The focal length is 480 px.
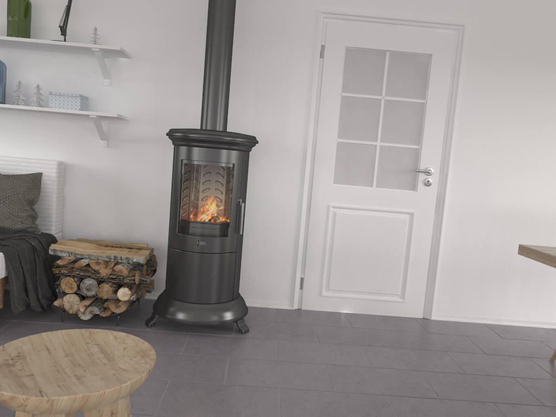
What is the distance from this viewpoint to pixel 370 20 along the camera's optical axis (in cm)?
326

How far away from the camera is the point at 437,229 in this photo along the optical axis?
342 centimetres

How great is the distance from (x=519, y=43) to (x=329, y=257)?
1.96 metres

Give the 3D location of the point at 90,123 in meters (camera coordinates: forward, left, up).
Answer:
(3.28, 1.28, 0.58)

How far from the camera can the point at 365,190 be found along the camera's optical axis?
11.1 ft

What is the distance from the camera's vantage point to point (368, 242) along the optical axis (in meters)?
3.41

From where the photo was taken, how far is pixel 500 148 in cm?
336

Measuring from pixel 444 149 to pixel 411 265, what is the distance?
2.80 feet

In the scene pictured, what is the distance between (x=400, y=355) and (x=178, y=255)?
4.58 feet

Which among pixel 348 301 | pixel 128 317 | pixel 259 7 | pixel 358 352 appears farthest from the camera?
pixel 348 301

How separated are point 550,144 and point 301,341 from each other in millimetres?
2225

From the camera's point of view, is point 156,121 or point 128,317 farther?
point 156,121

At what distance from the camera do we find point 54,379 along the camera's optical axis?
3.89ft

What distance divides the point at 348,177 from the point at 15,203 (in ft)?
7.03

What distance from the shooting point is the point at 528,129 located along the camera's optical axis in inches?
132

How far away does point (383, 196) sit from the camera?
3.38m

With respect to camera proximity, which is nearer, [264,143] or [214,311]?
[214,311]

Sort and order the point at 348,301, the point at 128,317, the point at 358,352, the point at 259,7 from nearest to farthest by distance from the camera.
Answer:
the point at 358,352 < the point at 128,317 < the point at 259,7 < the point at 348,301

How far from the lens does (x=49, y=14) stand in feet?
10.5

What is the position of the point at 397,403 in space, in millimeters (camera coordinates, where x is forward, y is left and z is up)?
(2170, -537, -880)

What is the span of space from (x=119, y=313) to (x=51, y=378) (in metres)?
1.71

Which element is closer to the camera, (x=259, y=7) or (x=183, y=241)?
(x=183, y=241)

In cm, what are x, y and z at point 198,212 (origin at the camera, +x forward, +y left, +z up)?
(276, 45, -2)
